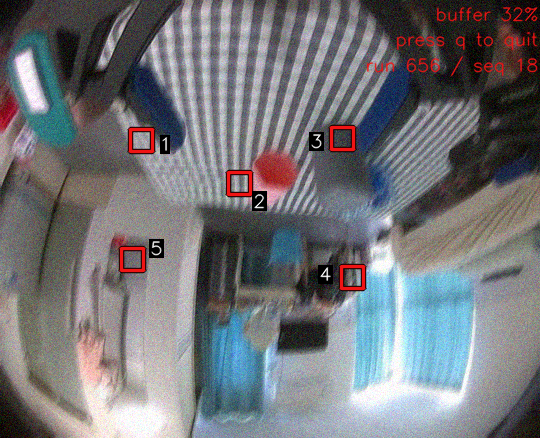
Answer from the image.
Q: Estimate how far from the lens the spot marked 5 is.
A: Looks like 41 inches.
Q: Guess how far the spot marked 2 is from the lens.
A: It's about 15 inches away.
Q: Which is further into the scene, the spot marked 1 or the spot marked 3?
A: That would be the spot marked 1.
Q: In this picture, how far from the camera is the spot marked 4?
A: The spot marked 4 sits about 100 inches away.
